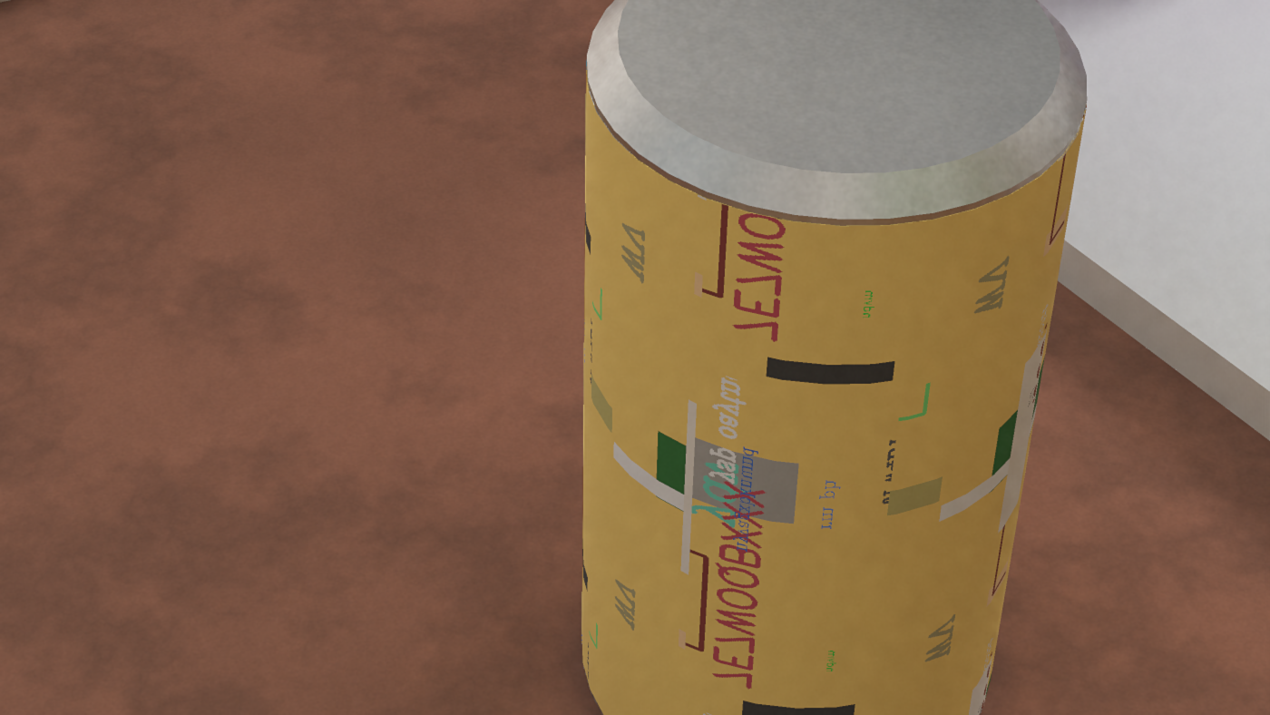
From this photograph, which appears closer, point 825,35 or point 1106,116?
point 825,35

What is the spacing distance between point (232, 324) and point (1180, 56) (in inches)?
8.10

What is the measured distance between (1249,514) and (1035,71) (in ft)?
0.465

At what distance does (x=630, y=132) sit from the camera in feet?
1.041

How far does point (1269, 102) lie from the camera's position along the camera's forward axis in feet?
1.686

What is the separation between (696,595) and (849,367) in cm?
5.1

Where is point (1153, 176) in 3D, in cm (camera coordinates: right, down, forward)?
(10.2, -3.6, 49.4)

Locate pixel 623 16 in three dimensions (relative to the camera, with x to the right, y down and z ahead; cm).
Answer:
(-0.2, -4.5, 33.2)

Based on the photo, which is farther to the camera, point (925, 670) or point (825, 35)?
point (925, 670)

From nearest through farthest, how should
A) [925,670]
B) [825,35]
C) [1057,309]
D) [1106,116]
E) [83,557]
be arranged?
1. [825,35]
2. [925,670]
3. [83,557]
4. [1057,309]
5. [1106,116]

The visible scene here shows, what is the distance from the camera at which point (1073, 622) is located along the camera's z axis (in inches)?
16.42

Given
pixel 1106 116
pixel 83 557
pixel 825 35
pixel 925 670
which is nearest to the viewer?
pixel 825 35

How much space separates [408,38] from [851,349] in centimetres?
24.6

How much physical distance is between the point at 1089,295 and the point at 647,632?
148mm

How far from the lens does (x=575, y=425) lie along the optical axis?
451mm

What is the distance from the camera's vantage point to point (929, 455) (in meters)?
0.336

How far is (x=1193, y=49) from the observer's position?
52.8 centimetres

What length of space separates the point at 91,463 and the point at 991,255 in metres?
0.190

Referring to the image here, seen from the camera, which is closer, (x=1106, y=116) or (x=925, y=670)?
(x=925, y=670)

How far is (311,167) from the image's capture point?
1.666ft

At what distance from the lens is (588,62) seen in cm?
33.0

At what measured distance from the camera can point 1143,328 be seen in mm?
469

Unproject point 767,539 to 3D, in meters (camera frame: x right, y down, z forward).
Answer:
(0.018, 0.025, 0.344)
